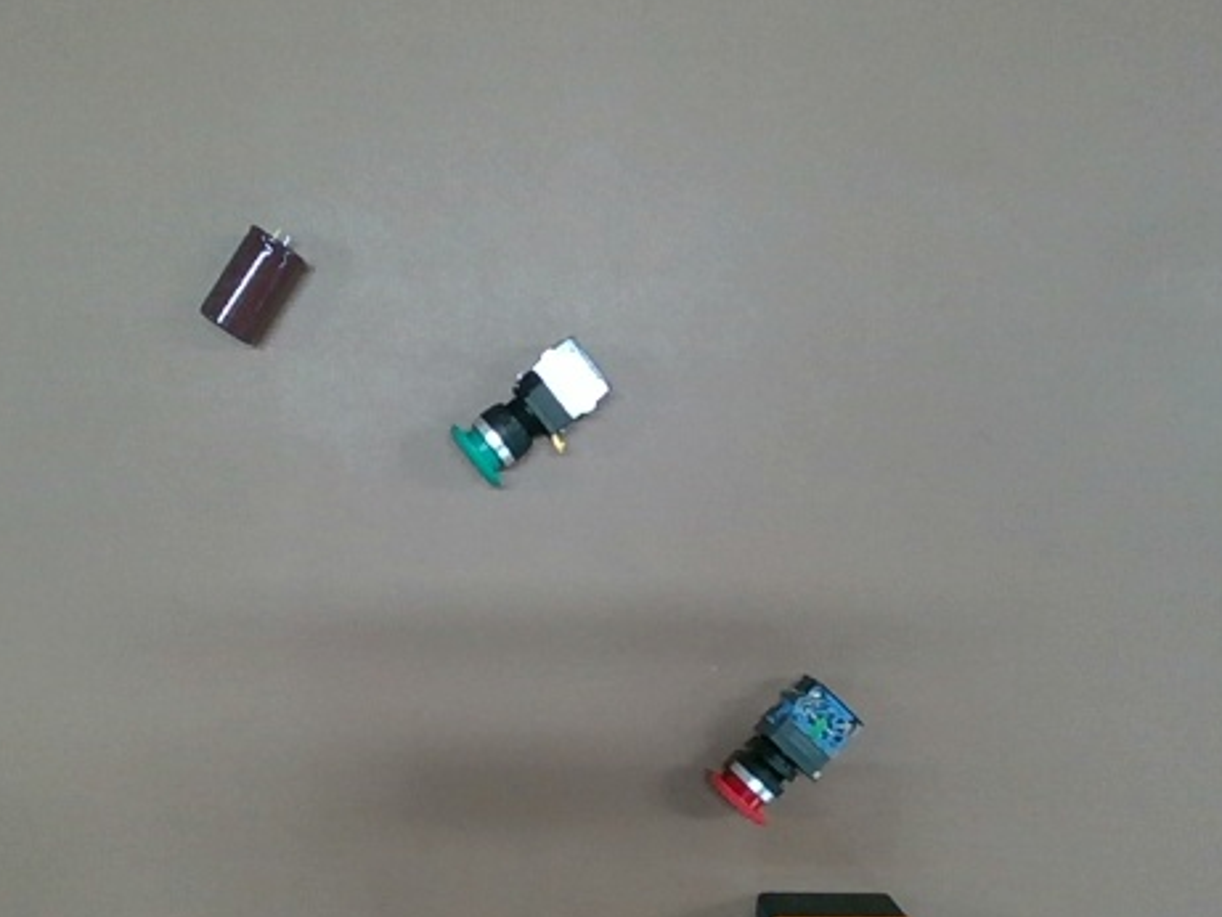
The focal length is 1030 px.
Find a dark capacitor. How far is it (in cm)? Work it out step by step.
Pixel: (247, 300)
Opposite edges: (224, 330), (286, 237)
Apparent span = sqrt((286 - 224)^2 + (330 - 237)^2) = 112 px
Actual span: about 5.4 cm
Distance from the camera = focal length * actual span / apparent span = 1030 * 5.4 / 112 = 49.7 cm
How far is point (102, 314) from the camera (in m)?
0.53
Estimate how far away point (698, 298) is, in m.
0.52
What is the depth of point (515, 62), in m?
0.51
